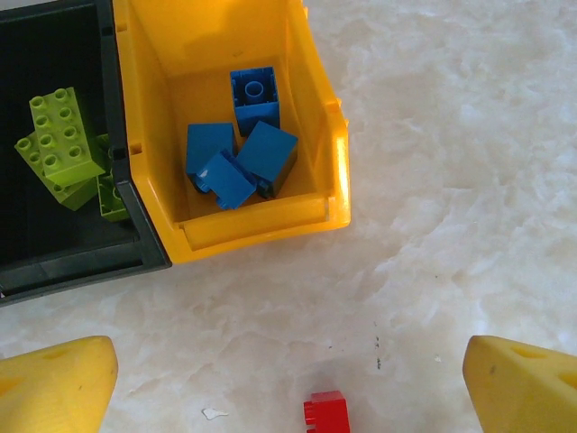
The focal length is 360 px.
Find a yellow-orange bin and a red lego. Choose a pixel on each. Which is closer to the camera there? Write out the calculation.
Yellow-orange bin: pixel (181, 47), depth ≈ 27.5 cm
Red lego: pixel (325, 410), depth ≈ 20.1 cm
Comparison: 20.1 < 27.5
Answer: red lego
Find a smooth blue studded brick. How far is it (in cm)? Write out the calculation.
Position in the image: (255, 94)
Edge pixels: (252, 68), (258, 120)
Span in pixels = √((258 − 252)² + (120 − 68)²) = 52 px
True span ≈ 3.7 cm
Depth = focal length × true span ÷ span in pixels = 360 × 3.7 ÷ 52 = 25.6 cm
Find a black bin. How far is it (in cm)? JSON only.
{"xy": [59, 44], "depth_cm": 24.8}
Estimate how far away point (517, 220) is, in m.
0.264
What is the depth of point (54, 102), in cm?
24.7
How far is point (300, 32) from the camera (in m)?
0.222
